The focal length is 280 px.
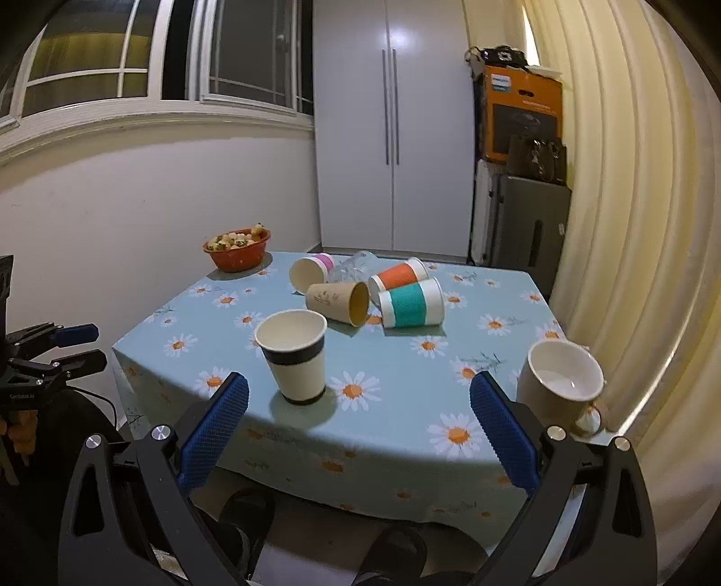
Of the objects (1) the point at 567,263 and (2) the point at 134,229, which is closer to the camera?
(2) the point at 134,229

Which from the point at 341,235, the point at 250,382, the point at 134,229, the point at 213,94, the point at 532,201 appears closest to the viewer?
the point at 250,382

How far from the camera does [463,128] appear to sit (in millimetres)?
1352

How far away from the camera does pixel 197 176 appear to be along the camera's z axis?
830 mm

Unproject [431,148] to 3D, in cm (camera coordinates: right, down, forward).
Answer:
(45.2, -92.3, 147.1)

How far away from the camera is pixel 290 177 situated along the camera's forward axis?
1480 millimetres

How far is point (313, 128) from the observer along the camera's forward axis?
1595 mm

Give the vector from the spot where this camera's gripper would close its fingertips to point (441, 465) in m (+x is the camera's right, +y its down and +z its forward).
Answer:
(0.083, 0.129, 0.102)

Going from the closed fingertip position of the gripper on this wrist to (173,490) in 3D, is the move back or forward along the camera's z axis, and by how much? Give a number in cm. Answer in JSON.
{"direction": "back", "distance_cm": 8.6}

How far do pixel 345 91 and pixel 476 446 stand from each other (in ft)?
6.234

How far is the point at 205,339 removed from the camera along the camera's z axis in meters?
0.414

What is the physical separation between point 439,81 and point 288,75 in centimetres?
91.3

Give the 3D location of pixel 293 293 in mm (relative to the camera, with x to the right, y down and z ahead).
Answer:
(-128, -13, 548)

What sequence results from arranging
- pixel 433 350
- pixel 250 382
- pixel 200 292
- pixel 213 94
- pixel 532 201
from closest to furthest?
1. pixel 250 382
2. pixel 433 350
3. pixel 200 292
4. pixel 213 94
5. pixel 532 201

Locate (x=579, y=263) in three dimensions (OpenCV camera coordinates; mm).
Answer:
(975, -157, 921)

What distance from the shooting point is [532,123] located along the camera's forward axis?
3.233ft

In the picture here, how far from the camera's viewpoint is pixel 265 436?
0.294m

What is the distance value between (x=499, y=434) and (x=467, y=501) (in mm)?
286

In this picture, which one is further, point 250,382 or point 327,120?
point 327,120

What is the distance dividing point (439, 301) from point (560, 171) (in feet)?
3.817

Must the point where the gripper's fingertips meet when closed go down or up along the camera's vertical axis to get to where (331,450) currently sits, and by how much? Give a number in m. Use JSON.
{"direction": "down", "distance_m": 0.126}

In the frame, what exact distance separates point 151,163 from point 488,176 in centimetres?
154.8

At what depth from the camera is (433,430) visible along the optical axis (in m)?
0.262

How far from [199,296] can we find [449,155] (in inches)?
61.30

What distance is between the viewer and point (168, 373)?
0.333m

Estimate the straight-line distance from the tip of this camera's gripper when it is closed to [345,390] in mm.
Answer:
206

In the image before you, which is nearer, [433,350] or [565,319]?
[433,350]
